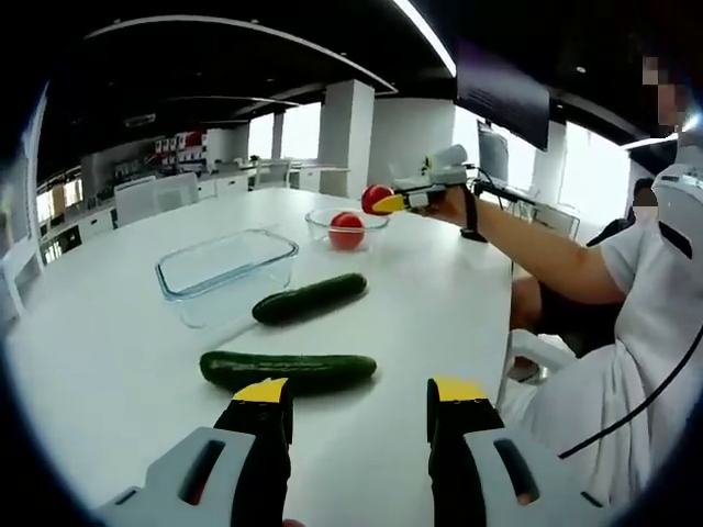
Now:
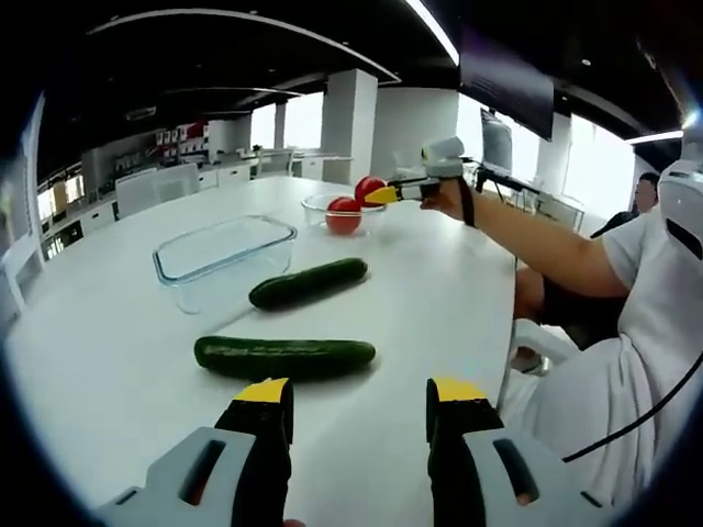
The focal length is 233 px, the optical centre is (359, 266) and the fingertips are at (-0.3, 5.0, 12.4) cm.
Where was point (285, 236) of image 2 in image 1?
[287, 252]
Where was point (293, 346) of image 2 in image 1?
[298, 361]
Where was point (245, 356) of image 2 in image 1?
[252, 371]
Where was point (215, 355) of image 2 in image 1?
[222, 369]
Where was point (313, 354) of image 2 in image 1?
[317, 369]
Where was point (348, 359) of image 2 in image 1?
[350, 373]
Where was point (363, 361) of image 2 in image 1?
[364, 374]
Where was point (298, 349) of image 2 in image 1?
[302, 364]
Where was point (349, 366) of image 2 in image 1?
[351, 379]
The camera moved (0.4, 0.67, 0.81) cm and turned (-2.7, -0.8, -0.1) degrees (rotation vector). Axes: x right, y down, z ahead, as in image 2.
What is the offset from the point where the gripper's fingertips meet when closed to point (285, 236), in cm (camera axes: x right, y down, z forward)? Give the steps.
Same point in image 1: (287, 252)
Lens distortion: small
Without the rotation = (287, 252) rotated by (2.7, 0.8, 0.1) degrees = (290, 241)
Shift in x = 290 - 285 = 5 px, too small to triangulate
Depth ≈ 31.0 cm
Right of the camera ≈ -10.3 cm
Down from the camera ≈ -4.2 cm
Offset = (right, down, depth) - fingertips = (-10.3, -4.2, 31.0) - (-0.3, 5.0, 12.4) = (-10.0, -9.2, 18.6) cm
If I closed now, would that point be between the fingertips? no
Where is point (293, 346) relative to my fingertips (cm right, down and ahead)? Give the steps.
Same point in image 1: (298, 361)
Lens distortion: small
Without the rotation = (298, 361) rotated by (2.7, 0.8, 0.1) degrees = (302, 348)
Shift in x = 302 - 293 = 9 px, too small to triangulate
Depth ≈ 17.1 cm
Right of the camera ≈ -5.2 cm
Down from the camera ≈ 6.3 cm
Offset = (right, down, depth) - fingertips = (-5.2, 6.3, 17.1) - (-0.3, 5.0, 12.4) = (-4.9, 1.3, 4.7) cm
If I closed now, would that point be between the fingertips? no
